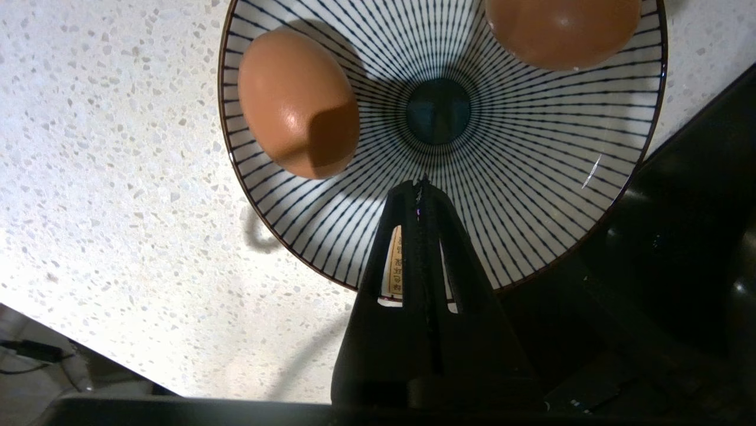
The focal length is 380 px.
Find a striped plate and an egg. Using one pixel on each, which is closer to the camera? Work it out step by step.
Striped plate: pixel (531, 169), depth ≈ 18.1 cm
Egg: pixel (297, 101), depth ≈ 13.4 cm
Comparison: 13.4 < 18.1
Answer: egg
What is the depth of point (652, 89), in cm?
16.1
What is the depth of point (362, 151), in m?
0.179
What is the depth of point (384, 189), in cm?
18.4
